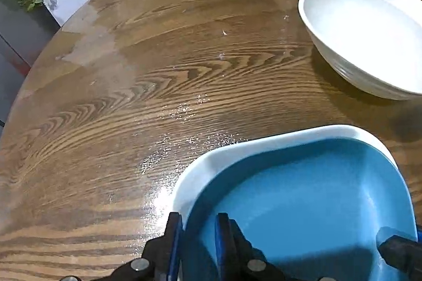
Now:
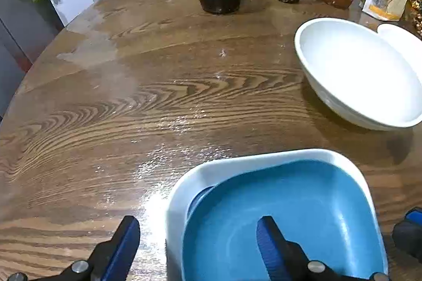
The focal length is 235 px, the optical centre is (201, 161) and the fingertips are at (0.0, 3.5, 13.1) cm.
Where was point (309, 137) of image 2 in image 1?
[324, 113]
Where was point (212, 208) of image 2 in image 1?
[221, 200]
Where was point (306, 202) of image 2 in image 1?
[330, 184]
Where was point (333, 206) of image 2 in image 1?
[361, 187]
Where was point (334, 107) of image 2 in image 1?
[351, 77]
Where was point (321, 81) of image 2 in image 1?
[334, 48]
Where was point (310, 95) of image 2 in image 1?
[322, 68]
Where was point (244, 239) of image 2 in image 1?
[259, 231]
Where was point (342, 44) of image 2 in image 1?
[351, 10]
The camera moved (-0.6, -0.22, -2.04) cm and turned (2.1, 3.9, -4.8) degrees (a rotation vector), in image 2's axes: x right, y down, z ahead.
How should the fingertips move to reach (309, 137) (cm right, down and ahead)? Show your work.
In image 1: (324, 113)
Lens distortion: too large to triangulate
Depth by eye ≈ 19.6 cm
Right of the camera ≈ 9.8 cm
Down from the camera ≈ -2.2 cm
From the fingertips = (right, down, depth) - fingertips = (9.8, -2.2, 19.6) - (0.0, 3.5, 13.1) = (9.8, -5.7, 6.5) cm
Between the fingers? no
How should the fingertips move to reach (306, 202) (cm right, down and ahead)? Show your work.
In image 1: (330, 184)
Lens distortion: too large to triangulate
Depth by eye ≈ 15.4 cm
Right of the camera ≈ 7.5 cm
Down from the camera ≈ 2.9 cm
From the fingertips = (right, down, depth) - fingertips = (7.5, 2.9, 15.4) - (0.0, 3.5, 13.1) = (7.5, -0.6, 2.3) cm
Between the fingers? no
